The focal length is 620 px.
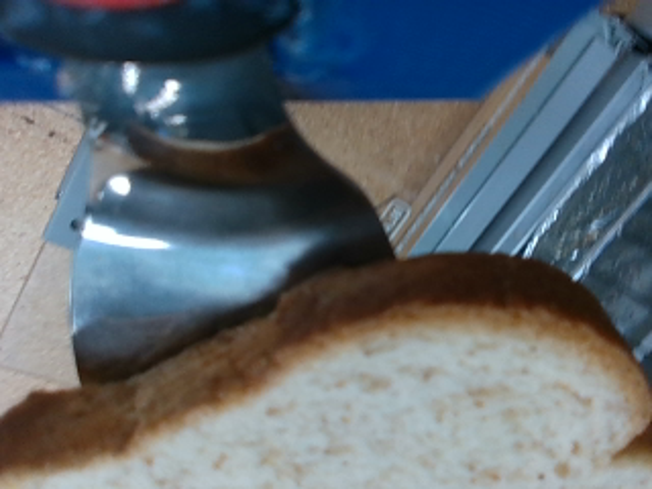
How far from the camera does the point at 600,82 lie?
264mm

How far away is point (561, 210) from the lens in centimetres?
27.0

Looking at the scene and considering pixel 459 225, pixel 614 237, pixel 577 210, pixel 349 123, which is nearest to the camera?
pixel 614 237

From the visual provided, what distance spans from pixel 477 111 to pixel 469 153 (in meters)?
0.07

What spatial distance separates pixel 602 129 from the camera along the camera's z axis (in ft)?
0.85

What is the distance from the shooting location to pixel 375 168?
1.165 ft

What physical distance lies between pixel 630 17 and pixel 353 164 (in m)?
0.15

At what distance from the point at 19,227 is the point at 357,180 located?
0.19 metres

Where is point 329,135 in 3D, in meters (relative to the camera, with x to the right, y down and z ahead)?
(-0.004, -0.058, 0.342)

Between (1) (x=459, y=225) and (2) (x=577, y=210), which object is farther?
(1) (x=459, y=225)

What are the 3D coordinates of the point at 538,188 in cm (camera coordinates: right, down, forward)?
(9.1, -2.4, 28.0)

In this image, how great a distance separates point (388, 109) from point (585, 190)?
4.66 inches

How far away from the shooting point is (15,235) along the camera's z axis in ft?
1.14

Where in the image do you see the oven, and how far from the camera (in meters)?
[540,174], 0.279 meters

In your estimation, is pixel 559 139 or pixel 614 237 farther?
pixel 559 139

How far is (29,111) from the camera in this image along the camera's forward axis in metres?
0.32

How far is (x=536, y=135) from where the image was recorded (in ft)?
0.91

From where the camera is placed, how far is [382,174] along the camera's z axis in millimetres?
357
